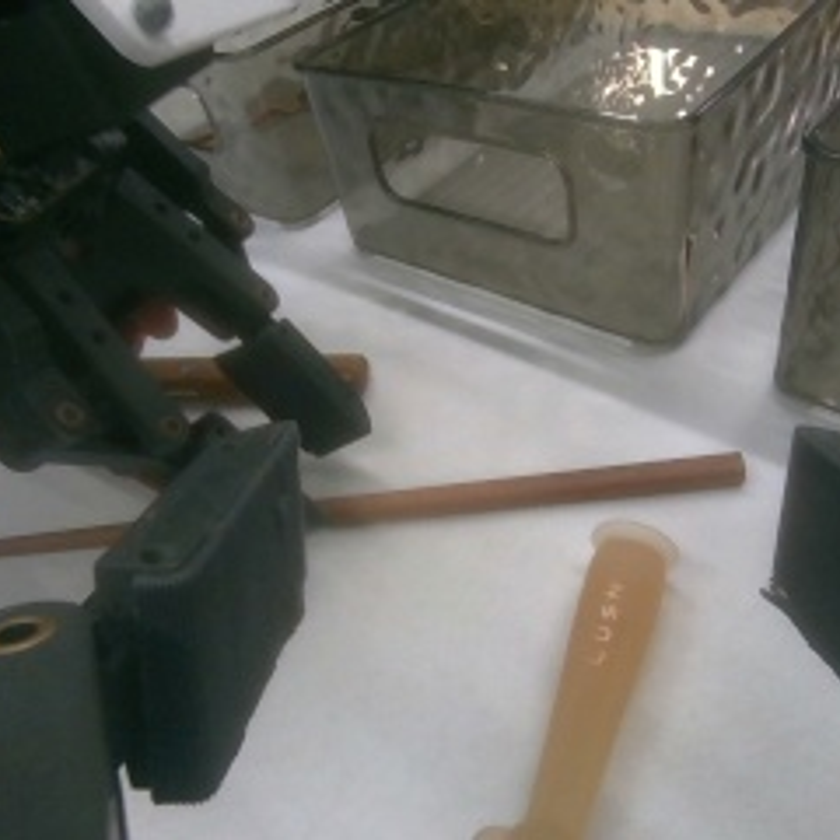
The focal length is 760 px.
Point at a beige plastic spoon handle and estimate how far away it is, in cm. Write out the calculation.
Position in the image: (617, 603)
Edge pixels: (561, 676), (629, 695)
Span in pixels = sqrt((629 - 561)^2 + (695 - 676)^2) = 71 px
Physical span: about 1.5 cm
Distance from the camera = focal length * physical span / span in pixels = 760 * 1.5 / 71 = 16.1 cm
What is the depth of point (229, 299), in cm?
20.1
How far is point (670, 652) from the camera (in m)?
0.17
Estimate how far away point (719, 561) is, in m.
0.19
